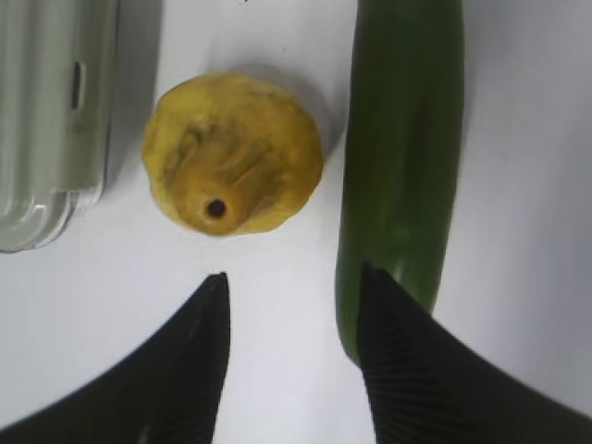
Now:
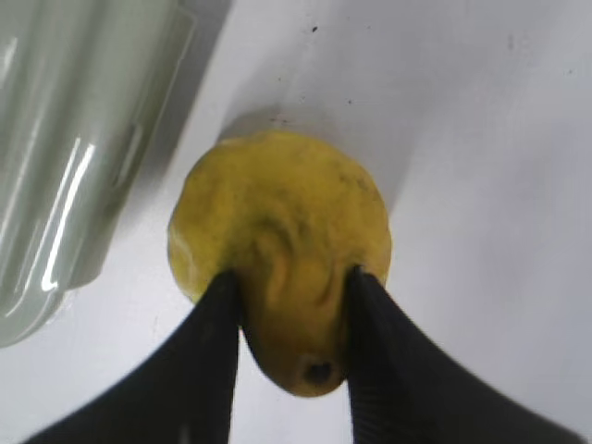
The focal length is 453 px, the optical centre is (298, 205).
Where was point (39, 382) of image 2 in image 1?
[101, 319]
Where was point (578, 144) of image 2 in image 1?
[487, 44]
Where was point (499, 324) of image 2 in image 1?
[456, 223]
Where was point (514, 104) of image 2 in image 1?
hidden
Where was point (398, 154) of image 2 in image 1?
[330, 88]
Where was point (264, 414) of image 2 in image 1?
[268, 332]
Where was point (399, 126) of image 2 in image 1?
[326, 65]
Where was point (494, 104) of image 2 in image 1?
hidden
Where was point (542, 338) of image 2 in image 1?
[502, 232]
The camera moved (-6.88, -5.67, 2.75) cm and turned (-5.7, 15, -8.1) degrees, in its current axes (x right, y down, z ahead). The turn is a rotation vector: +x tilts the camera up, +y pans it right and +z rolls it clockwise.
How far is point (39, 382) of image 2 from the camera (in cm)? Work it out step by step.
Match in image 1: (101, 319)
Lens distortion: small
Without the rotation = (101, 319) rotated by (5.7, -15, 8.1) degrees = (-71, 245)
Parallax in y = 245 − 382 = -137 px
Pixels from centre = 245 − 205 = 40 px
Depth = (focal length × move down − pixels from centre × move ahead) / parallax = (453 × (-5.67) − 40 × 2.75) / (-137) = (-2568.51 − 110) / (-137) = -2678.51 / (-137) = 19.6 cm
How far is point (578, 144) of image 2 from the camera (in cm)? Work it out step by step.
Match in image 1: (487, 44)
Lens distortion: small
Without the rotation = (487, 44) rotated by (5.7, -15, 8.1) degrees = (386, 25)
Parallax in x = 386 − 578 = -192 px
Pixels from centre = 386 − 298 = 88 px
Depth = (focal length × move right − pixels from centre × move ahead) / parallax = (453 × (-6.88) − 88 × 2.75) / (-192) = (-3116.64 − 242) / (-192) = -3358.64 / (-192) = 17.5 cm
